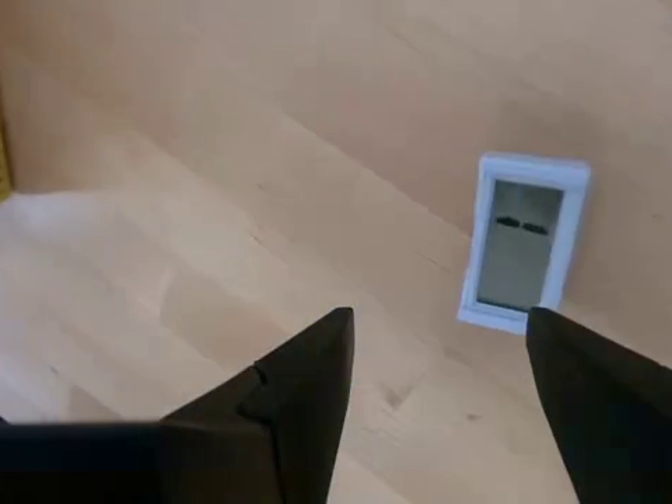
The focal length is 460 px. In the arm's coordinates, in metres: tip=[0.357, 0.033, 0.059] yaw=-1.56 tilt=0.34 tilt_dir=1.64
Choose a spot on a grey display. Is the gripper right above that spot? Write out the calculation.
Grey display: at (527, 241)
Spot straight below the gripper: (490, 242)
Offset right in the picture ≈ 0.013 m
Offset up in the picture ≈ 0.002 m
Picture right, in the arm's axes = (cos(yaw), sin(yaw)) = (cos(-1.56), sin(-1.56)) = (0.011, -1.000)
Picture up, in the arm's axes = (-sin(yaw), cos(yaw)) = (1.000, 0.011)
Move = offset right × picture right + offset up × picture up = 0.013 × (0.011, -1.000) + 0.002 × (1.000, 0.011) = (0.002, -0.013) m
Target = tip + move = (0.357, 0.033) + (0.002, -0.013) = (0.359, 0.020) m
Distance to move = √(0.002² + (-0.013)²) = 0.013 m
Lined up (within 0.02 m)? 0.013 < 0.02, so yes
